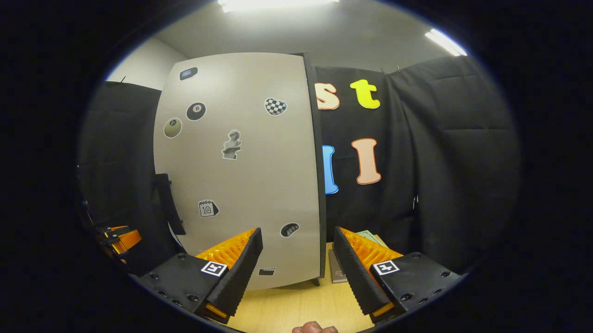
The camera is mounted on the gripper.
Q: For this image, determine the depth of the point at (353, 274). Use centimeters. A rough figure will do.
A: 7 cm.
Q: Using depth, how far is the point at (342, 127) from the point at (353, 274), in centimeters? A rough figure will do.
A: 81 cm.
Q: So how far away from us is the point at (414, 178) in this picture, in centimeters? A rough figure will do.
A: 75 cm.
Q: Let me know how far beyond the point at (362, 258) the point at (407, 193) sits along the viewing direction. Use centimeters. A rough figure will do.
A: 69 cm.
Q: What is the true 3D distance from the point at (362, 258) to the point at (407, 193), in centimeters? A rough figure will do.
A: 98 cm.
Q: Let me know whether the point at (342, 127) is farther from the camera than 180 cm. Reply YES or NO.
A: NO.
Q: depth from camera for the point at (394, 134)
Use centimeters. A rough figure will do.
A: 75 cm.
